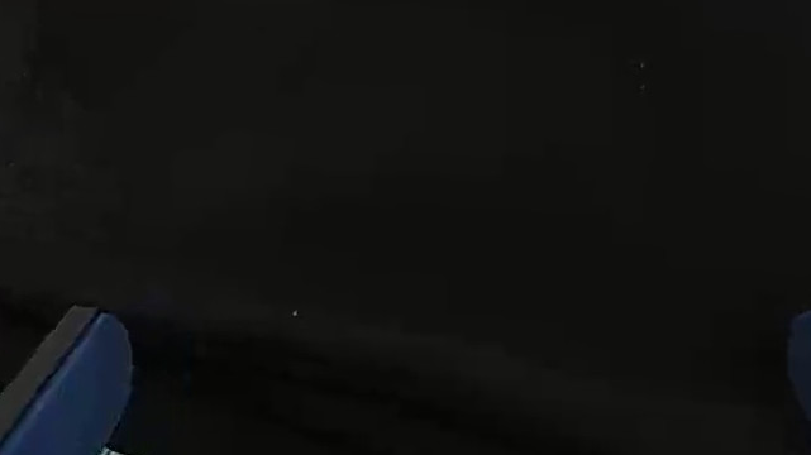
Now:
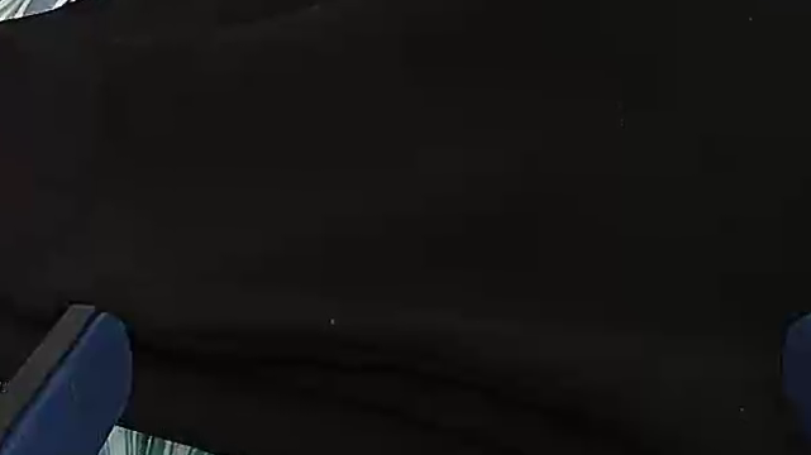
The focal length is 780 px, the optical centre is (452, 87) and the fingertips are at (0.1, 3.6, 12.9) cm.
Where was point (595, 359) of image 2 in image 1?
[602, 399]
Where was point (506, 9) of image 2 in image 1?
out of view
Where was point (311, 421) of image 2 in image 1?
[250, 438]
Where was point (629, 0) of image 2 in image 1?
out of view
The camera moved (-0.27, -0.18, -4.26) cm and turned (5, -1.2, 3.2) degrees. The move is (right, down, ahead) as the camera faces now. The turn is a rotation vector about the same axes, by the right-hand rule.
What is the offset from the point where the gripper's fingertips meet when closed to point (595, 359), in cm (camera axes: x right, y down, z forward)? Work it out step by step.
Same point in image 1: (602, 399)
Lens distortion: significant, but it mostly cancels in the depth
With the camera's turn undone = (602, 399) rotated by (-5, 1.2, -3.2) degrees = (645, 473)
Shift in y = 473 - 359 = 114 px
Pixels from centre = 473 - 87 = 386 px
Depth = (focal length * move down - pixels from centre * move ahead) / shift = (780 * (-0.18) - 386 * (-4.26)) / 114 = (-140.4 - (-1644.36)) / 114 = 1503.96 / 114 = 13.2 cm
Right of the camera: about 2.6 cm
Down from the camera: about 4.9 cm
From the fingertips = (right, down, depth) - fingertips = (2.6, 4.9, 13.2) - (0.1, 3.6, 12.9) = (2.5, 1.3, 0.3) cm
Would the fingertips close on that exact spot? maybe
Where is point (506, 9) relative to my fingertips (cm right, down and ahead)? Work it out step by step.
Same point in image 1: out of view, so can't triangulate
Estimated depth: about 19.6 cm
Right of the camera = (x - centre x) * depth / focal length = (506 - 452) * 19.6 / 780 = 1.4 cm
Down from the camera = (y - centre y) * depth / focal length = (9 - 87) * 19.6 / 780 = -2.0 cm
From the fingertips = (right, down, depth) - fingertips = (1.4, -2.0, 19.6) - (0.1, 3.6, 12.9) = (1.3, -5.6, 6.7) cm
Would the fingertips close on that exact spot? no
